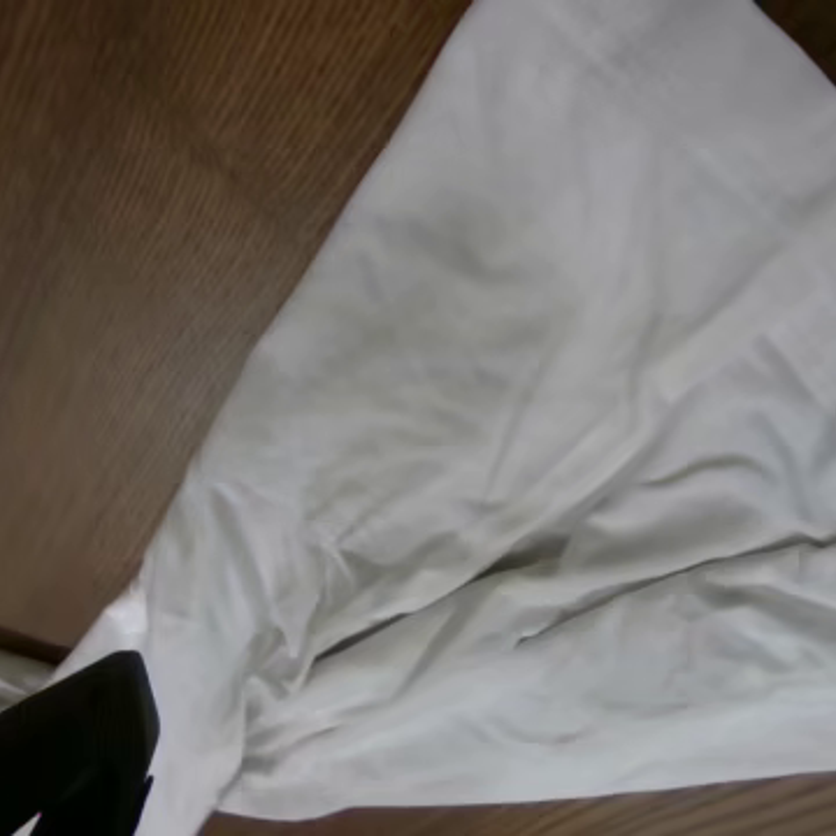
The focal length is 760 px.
### Check whether the white cloth at pixel (618, 477) lies right of the TCP. (yes/no)
yes

### Tell me the distance between the camera and the white cloth at pixel (618, 477).
19.9cm

